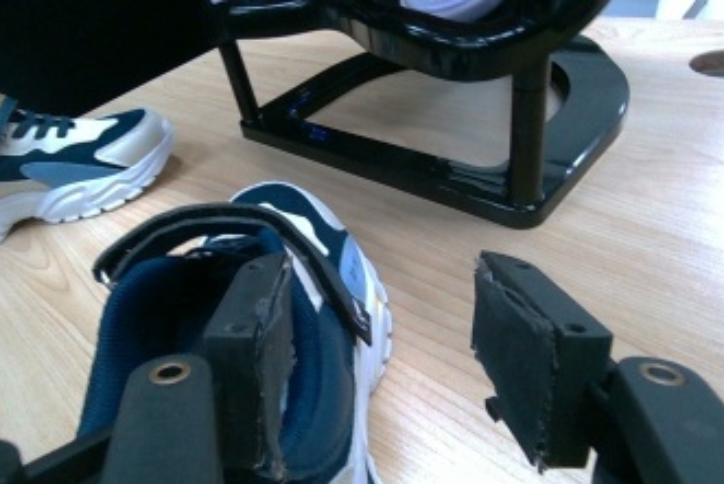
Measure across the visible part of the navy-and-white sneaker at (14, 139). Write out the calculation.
True size: about 8.9 cm
Endpoints: (2, 96), (37, 218)
Size in the image = sqrt((37 - 2)^2 + (218 - 96)^2) = 127 px
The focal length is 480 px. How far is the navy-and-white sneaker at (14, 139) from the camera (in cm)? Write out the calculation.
Distance from the camera = focal length * true size / size in the image = 480 * 8.9 / 127 = 33.6 cm
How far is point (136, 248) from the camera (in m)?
0.15
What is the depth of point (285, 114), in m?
0.40
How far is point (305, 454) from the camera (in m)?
0.10
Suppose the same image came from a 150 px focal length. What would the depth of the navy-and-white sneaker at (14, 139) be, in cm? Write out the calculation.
Distance from the camera = focal length * true size / size in the image = 150 * 8.9 / 127 = 10.5 cm
